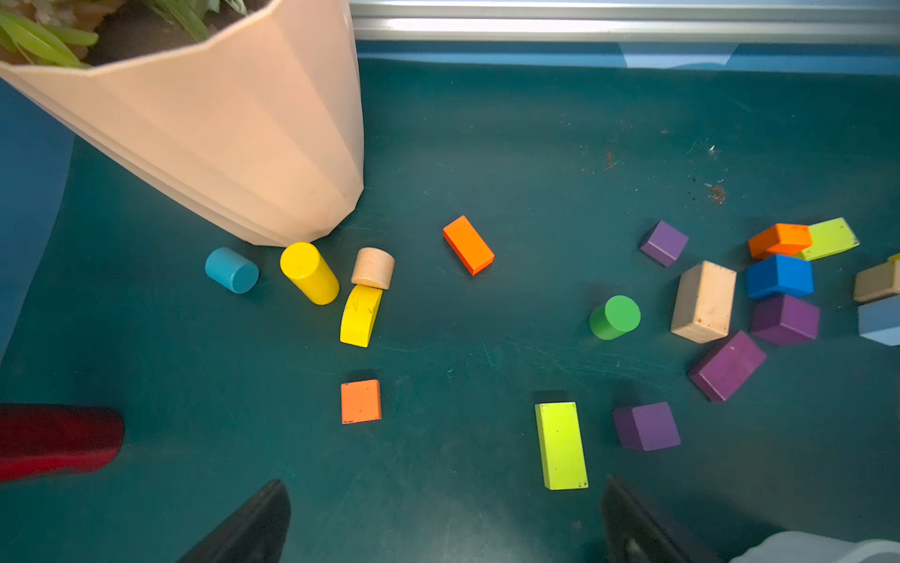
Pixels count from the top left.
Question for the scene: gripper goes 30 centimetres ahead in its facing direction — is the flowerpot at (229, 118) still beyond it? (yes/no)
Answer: no
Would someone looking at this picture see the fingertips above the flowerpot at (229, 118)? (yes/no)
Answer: No.
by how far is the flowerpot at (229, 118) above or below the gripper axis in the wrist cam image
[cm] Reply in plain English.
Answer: Around 9.5 centimetres up, I think.
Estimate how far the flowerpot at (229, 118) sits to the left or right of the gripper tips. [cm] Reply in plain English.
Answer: For the flowerpot at (229, 118): 10.9 centimetres left.
